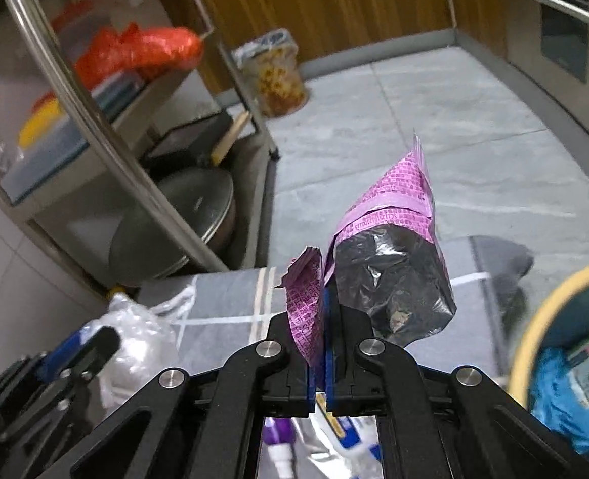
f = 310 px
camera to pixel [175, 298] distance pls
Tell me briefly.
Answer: 44.3 cm or so.
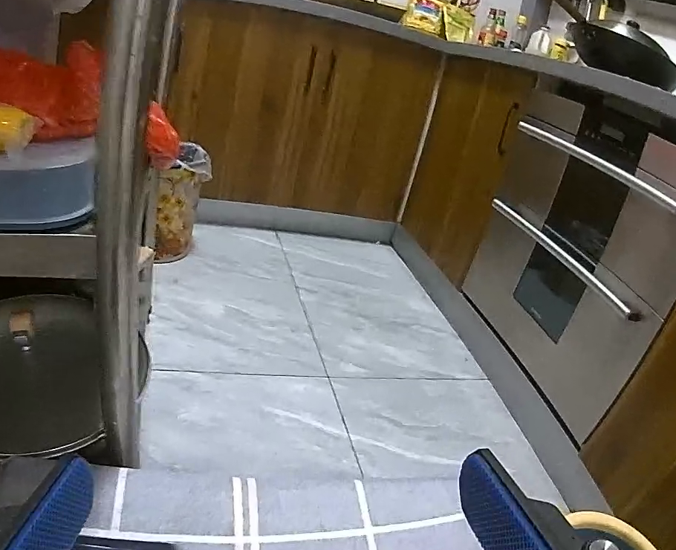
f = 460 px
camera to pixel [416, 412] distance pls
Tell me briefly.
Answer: 93.9 cm or so.
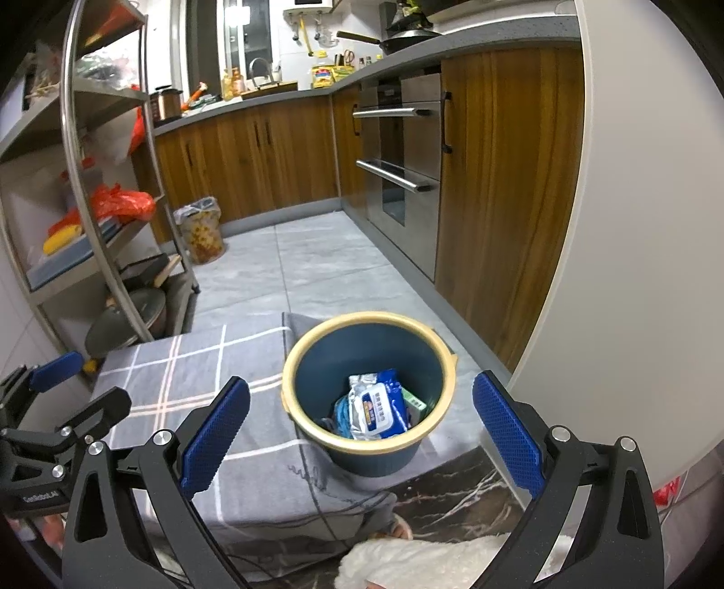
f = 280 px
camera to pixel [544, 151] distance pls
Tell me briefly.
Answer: 32.6 cm or so.
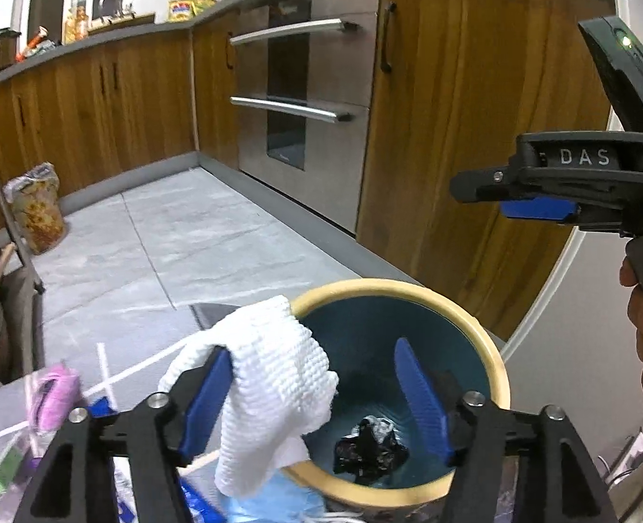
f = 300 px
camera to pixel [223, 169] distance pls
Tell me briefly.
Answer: 119.2 cm or so.
